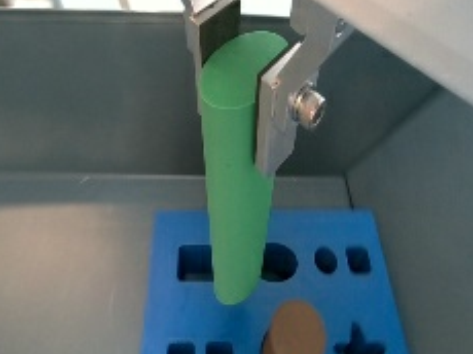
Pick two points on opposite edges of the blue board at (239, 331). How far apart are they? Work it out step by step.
True size ~ 22.6 cm
Opposite edges: (144, 331), (399, 331)
Size in the image = 399 - 144 = 255 px
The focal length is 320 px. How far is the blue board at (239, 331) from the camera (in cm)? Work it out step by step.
Distance from the camera = focal length * true size / size in the image = 320 * 22.6 / 255 = 28.4 cm
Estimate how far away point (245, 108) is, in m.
0.122
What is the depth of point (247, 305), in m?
0.290
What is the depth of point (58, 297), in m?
0.336
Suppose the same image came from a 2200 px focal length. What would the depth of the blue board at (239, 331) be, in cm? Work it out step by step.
Distance from the camera = focal length * true size / size in the image = 2200 * 22.6 / 255 = 195.0 cm
